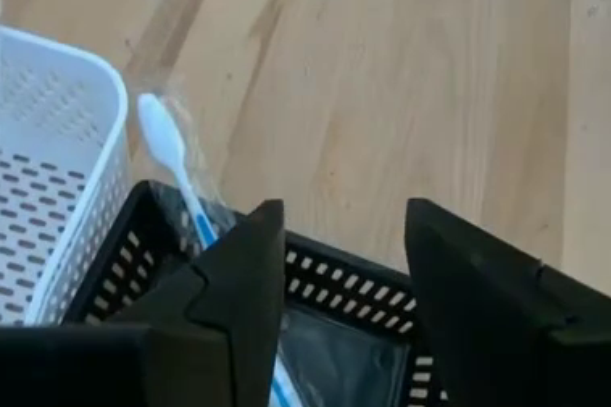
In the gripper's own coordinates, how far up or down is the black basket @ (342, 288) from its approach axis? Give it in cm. down: 8.8cm
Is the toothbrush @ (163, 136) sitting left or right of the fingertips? left
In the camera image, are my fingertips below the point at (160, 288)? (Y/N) N
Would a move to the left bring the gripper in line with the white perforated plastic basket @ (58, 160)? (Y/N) Y
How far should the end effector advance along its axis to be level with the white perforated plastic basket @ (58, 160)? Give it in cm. 14.3cm
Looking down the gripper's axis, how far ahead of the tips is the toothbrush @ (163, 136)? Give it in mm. 97mm
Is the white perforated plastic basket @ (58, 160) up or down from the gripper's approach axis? down
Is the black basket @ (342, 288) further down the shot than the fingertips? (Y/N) Y
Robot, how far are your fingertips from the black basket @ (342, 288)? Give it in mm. 128mm
